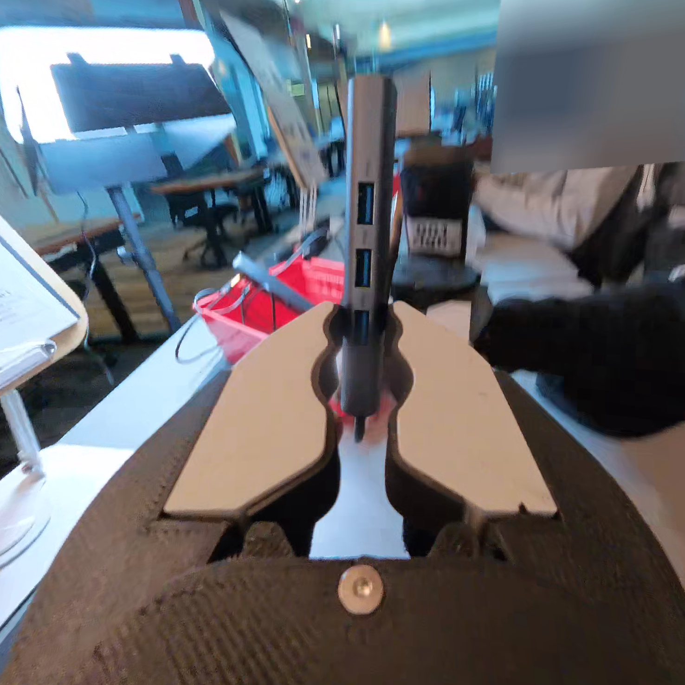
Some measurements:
Input: Depth estimate for point (499, 596), please. Give it in centimeters.
Output: Around 4.9 centimeters.
Input: I want to know how far the black sleeve at (641, 346) is from the camera. Give it in centimeters.
Output: Around 36.2 centimeters.
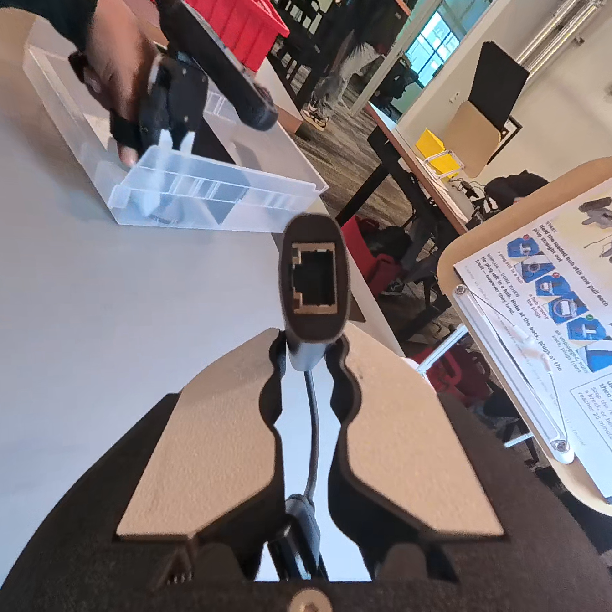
Input: Depth estimate for point (369, 393), please. Give it in centimeters.
Output: Around 9.2 centimeters.
Input: I want to know how far the smooth pale grey table at (15, 344) is from the camera. Give it in centimeters.
Output: Around 25.9 centimeters.
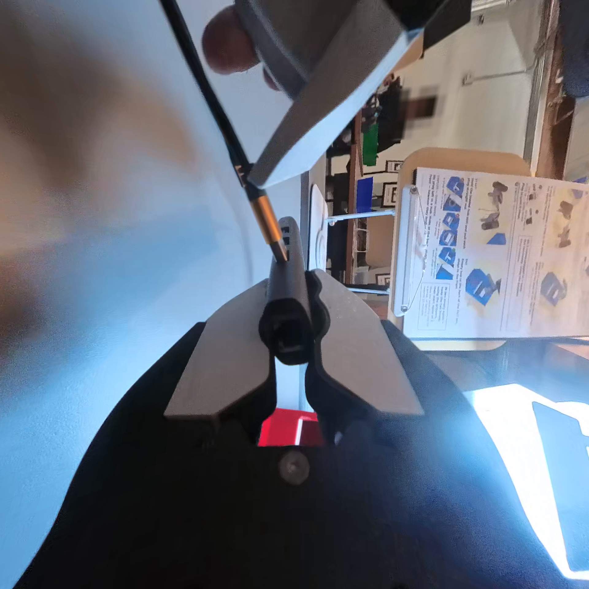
Input: Depth estimate for the instruction sheet at (497, 255), please. Give it in centimeters.
Output: Around 43.0 centimeters.
Input: I want to know how far the hub at (285, 277) is from the camera. Give it in centimeters.
Output: Around 9.3 centimeters.
